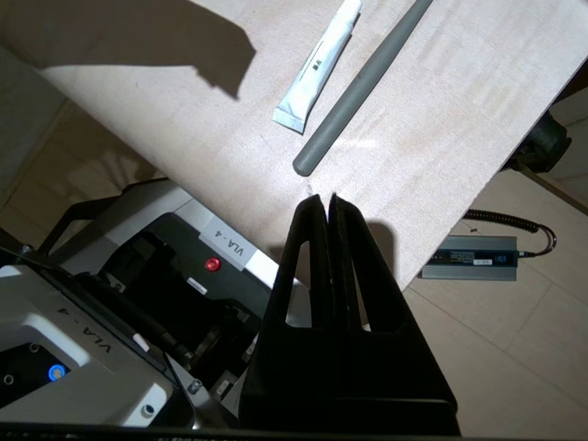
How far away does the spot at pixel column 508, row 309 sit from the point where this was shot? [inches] 36.3 inches
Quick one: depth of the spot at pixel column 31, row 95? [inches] 40.6 inches
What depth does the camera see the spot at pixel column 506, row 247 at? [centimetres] 90.2 centimetres
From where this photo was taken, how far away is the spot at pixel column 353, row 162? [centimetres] 21.0 centimetres
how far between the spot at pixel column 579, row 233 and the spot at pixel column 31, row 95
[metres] 1.400 metres
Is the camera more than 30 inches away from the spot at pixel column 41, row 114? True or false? True
